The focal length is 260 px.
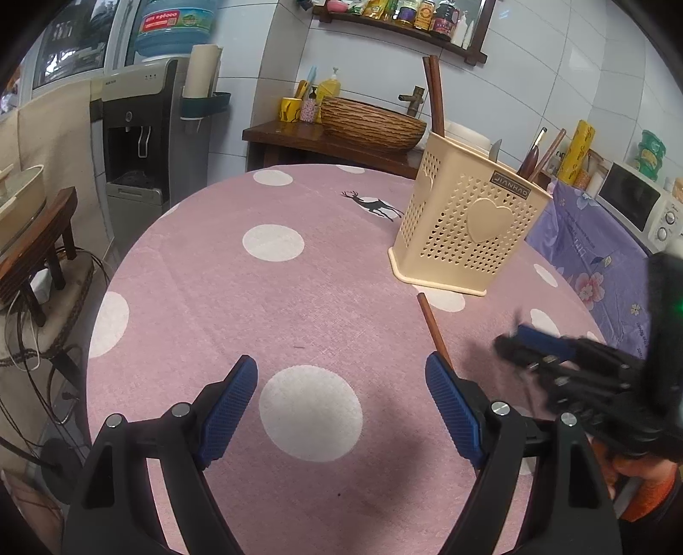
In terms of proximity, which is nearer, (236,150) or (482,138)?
(482,138)

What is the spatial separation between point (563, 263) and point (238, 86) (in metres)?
1.348

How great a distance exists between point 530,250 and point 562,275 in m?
0.487

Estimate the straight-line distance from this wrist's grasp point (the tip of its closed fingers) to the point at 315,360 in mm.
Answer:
62

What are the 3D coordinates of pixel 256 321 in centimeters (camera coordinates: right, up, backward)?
(-6.7, -2.7, -19.9)

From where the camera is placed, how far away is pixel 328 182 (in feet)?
1.471

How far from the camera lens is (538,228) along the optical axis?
0.730m

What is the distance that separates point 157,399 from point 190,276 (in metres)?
0.119

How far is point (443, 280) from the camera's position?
284 mm

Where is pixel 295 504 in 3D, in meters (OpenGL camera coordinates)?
(-0.027, -0.124, -0.109)

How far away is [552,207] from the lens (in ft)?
2.698

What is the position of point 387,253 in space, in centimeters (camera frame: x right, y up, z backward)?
(5.6, 4.1, -31.5)

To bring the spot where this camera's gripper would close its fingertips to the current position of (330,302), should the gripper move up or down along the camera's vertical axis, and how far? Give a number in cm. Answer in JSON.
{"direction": "up", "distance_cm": 2.1}

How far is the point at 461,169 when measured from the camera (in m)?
0.191

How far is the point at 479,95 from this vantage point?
2.740ft

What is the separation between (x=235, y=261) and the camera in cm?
24.2

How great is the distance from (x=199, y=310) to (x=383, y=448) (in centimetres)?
17.3

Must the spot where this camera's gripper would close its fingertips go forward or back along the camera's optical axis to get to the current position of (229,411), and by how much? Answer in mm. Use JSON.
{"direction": "back", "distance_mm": 49}

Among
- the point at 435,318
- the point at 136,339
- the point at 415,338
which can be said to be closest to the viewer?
the point at 136,339

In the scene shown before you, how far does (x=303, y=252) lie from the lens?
0.908 ft

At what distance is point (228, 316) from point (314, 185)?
0.988 feet

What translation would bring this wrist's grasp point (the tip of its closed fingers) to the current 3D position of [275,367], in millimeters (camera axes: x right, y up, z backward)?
(-46, -22, -44)

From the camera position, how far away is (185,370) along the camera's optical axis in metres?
0.152

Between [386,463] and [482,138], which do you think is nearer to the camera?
[386,463]

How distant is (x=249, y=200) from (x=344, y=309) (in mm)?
221

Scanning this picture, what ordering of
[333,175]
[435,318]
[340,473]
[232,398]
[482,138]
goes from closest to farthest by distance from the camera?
[232,398], [340,473], [435,318], [333,175], [482,138]

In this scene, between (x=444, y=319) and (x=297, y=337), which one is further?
(x=444, y=319)
